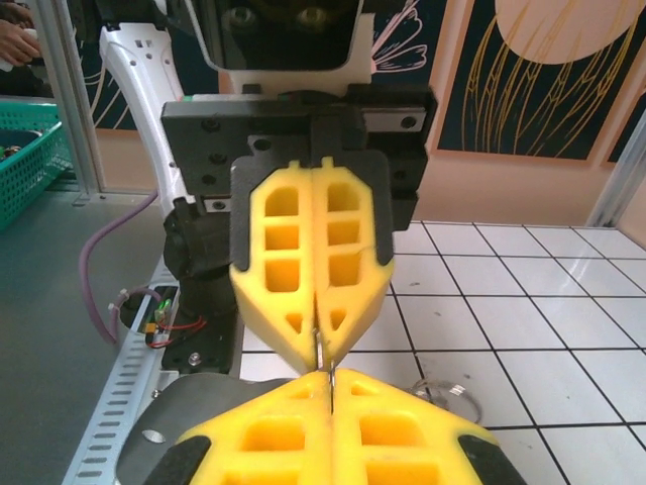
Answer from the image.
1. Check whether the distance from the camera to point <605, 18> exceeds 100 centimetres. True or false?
False
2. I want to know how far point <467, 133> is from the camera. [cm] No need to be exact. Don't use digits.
Seventy-two centimetres
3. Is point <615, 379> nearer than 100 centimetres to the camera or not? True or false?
True
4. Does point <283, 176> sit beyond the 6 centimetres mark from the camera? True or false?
True
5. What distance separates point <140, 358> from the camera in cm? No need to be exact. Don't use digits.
Forty-two centimetres
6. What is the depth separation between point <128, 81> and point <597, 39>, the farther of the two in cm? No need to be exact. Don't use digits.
Twenty-six centimetres
